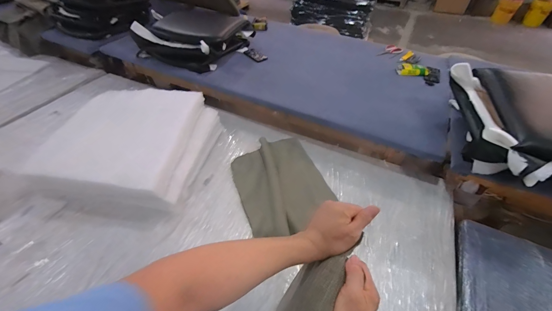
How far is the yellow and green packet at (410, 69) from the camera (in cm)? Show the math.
Opposite edges: (395, 69), (429, 71)
Real span ≈ 19.3 cm
Apparent span = sqrt((429 - 395)^2 + (71 - 69)^2) = 34 px
Focal length ≈ 260 px
Depth = focal length * real span / apparent span = 260 * 19.3 / 34 = 147.6 cm
